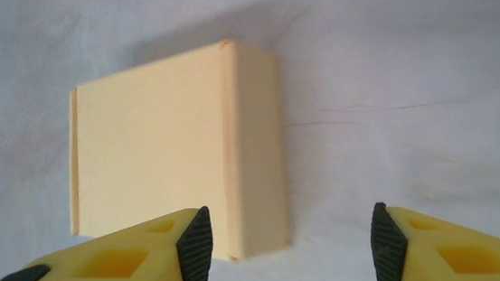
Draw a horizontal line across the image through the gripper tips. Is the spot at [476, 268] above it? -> No.
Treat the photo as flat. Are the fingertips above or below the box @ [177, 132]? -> In the photo, the fingertips are below the box @ [177, 132].
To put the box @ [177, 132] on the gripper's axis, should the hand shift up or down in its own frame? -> To aim directly at the box @ [177, 132], the end effector must shift, in its own frame, down.
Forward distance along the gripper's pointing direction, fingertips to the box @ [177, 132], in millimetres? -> I'd say 85 mm.
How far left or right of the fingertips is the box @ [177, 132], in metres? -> 0.057 m to the left to line up with the box @ [177, 132].
